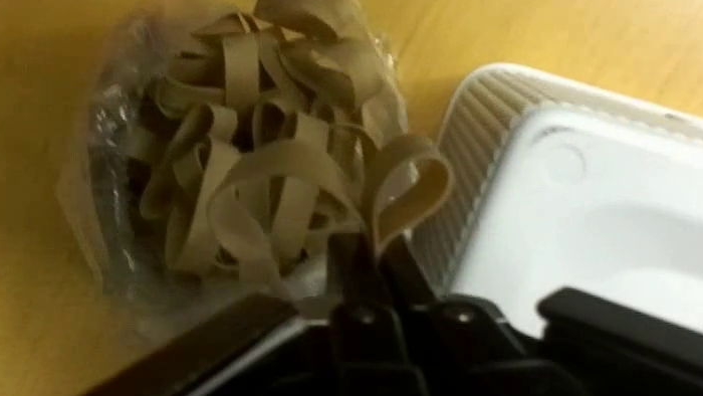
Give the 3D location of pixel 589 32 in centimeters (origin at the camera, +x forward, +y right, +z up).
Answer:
(41.0, 12.2, 8.6)

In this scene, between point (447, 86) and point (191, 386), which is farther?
point (447, 86)

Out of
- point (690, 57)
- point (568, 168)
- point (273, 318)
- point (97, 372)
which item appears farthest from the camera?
point (97, 372)

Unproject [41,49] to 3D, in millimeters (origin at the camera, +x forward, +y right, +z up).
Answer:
(438, -192, 92)

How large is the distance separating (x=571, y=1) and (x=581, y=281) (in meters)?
0.192

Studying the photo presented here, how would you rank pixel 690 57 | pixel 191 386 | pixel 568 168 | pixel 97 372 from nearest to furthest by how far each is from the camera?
pixel 191 386 < pixel 568 168 < pixel 690 57 < pixel 97 372

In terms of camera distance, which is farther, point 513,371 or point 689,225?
point 689,225

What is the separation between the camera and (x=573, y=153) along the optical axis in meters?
0.261

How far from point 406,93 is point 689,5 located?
0.479 ft

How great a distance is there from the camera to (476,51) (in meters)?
0.416

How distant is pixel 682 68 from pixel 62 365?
410 mm

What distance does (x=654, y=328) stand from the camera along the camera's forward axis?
13.0cm

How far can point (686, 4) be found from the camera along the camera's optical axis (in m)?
0.404

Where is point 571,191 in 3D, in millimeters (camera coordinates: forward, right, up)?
(264, 74, 2)

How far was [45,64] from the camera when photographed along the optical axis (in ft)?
1.441

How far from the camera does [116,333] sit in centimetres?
46.8

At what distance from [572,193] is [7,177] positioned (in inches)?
13.93

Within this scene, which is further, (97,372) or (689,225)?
(97,372)

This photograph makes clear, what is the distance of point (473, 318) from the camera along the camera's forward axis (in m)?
0.133

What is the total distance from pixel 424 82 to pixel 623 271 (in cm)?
18.2

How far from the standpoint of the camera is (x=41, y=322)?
1.547 feet

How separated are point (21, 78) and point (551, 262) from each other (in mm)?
340

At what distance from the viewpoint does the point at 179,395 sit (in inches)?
4.00
